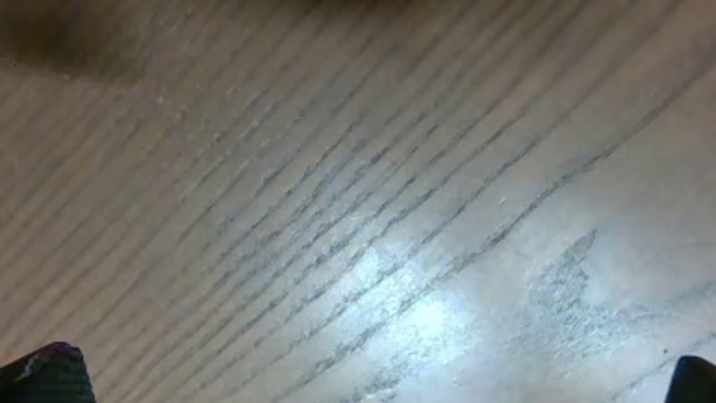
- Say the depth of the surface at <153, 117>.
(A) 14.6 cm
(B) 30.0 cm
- A
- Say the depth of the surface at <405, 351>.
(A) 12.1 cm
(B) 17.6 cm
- B
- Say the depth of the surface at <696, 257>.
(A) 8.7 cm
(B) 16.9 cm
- B
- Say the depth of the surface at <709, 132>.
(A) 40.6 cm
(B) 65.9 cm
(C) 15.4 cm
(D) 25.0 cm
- C
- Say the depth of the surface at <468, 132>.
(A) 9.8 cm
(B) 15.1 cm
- B
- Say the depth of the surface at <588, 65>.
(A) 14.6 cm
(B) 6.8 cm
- A
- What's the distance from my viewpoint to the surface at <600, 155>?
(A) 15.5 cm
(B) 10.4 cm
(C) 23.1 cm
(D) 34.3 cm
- A
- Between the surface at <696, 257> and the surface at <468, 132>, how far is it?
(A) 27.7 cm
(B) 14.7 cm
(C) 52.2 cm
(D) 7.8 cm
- D
